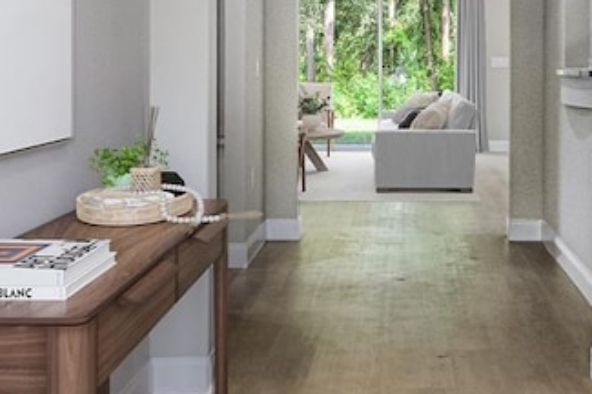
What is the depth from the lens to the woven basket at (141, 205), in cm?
246.5
